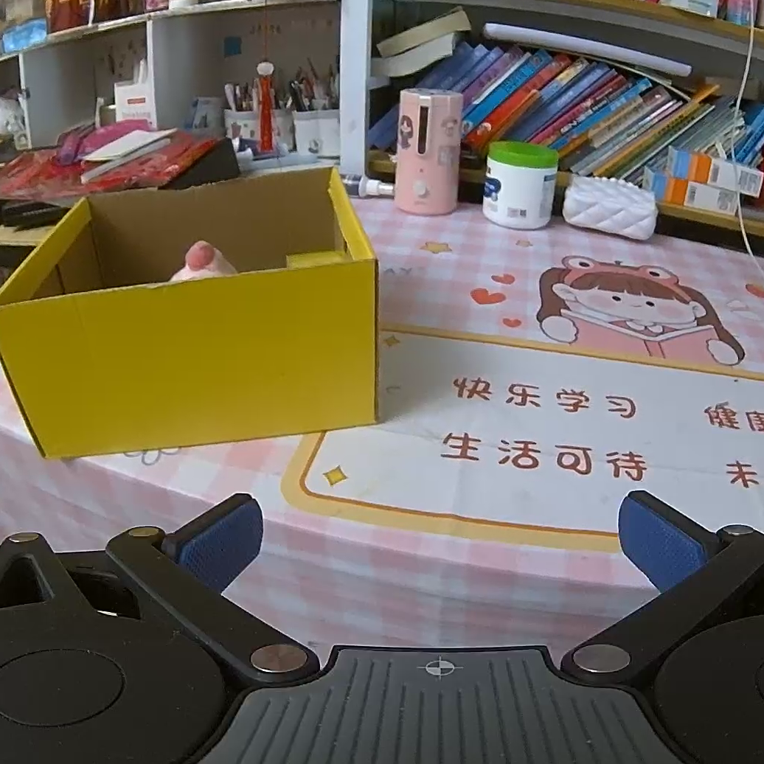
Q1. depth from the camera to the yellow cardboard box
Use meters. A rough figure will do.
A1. 0.29m.

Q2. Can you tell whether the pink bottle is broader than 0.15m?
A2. No.

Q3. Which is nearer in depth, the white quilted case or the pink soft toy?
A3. The pink soft toy.

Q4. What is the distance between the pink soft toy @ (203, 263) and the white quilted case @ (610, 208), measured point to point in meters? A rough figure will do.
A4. 0.51m.

